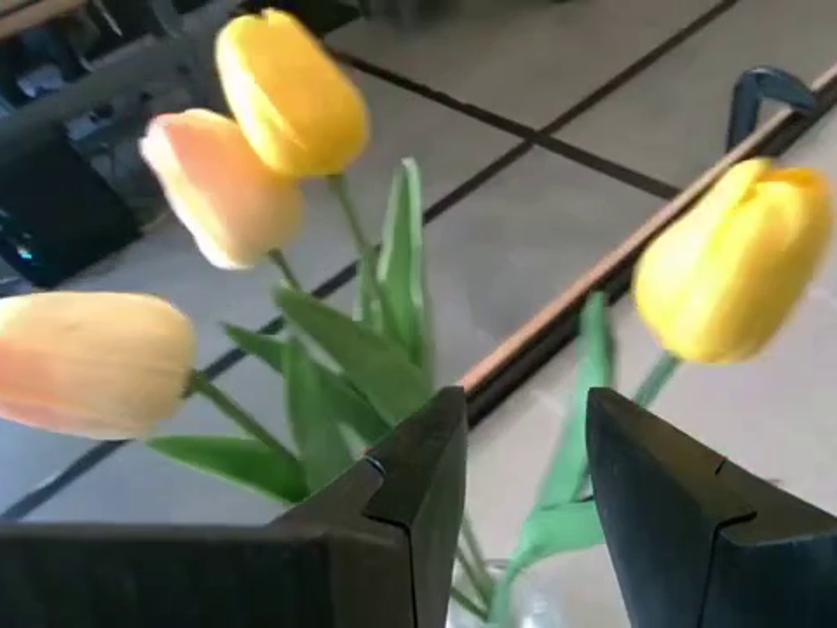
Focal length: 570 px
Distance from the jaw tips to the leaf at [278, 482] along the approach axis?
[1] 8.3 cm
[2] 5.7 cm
[2] 5.7 cm

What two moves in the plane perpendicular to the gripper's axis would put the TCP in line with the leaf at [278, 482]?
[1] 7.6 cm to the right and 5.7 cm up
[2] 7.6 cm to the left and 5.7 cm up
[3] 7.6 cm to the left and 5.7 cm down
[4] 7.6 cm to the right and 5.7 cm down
[3] 7.6 cm to the left and 5.7 cm down

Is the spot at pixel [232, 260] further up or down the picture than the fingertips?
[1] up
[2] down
[1] up

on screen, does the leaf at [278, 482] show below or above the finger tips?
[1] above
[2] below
[2] below

